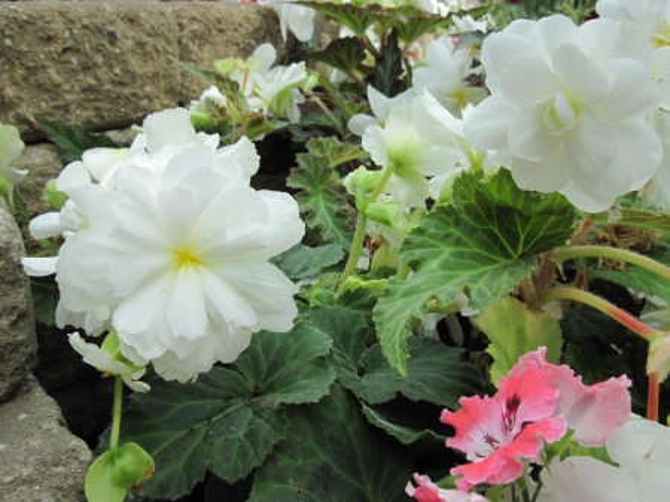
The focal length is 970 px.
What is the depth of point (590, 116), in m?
0.366
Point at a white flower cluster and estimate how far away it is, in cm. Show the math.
Pixel: (170, 249)
Opposite edges: (60, 178), (289, 326)
Size in pixels = √((289 - 60)² + (326 - 178)²) = 273 px
Physical size ≈ 10.6 cm
Distance = focal length · physical size / size in pixels = 970 · 10.6 / 273 = 37.7 cm
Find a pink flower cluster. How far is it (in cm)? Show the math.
Pixel: (526, 422)
Opposite edges: (407, 487), (624, 377)
Size in pixels = √((624 - 407)² + (487 - 377)²) = 243 px
Physical size ≈ 8.4 cm
Distance = focal length · physical size / size in pixels = 970 · 8.4 / 243 = 33.5 cm
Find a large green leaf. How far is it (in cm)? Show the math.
Pixel: (227, 411)
Opposite edges: (145, 487), (331, 341)
Size in pixels = √((331 - 145)² + (487 - 341)²) = 236 px
Physical size ≈ 10.5 cm
Distance = focal length · physical size / size in pixels = 970 · 10.5 / 236 = 43.2 cm
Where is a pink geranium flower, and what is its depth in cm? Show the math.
Pixel: (505, 428)
Opposite edges: (456, 481), (550, 383)
Size in pixels = √((550 - 456)² + (481 - 383)²) = 136 px
Physical size ≈ 4.6 cm
Distance = focal length · physical size / size in pixels = 970 · 4.6 / 136 = 32.8 cm
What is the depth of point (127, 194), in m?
0.376
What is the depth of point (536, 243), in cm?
42.5
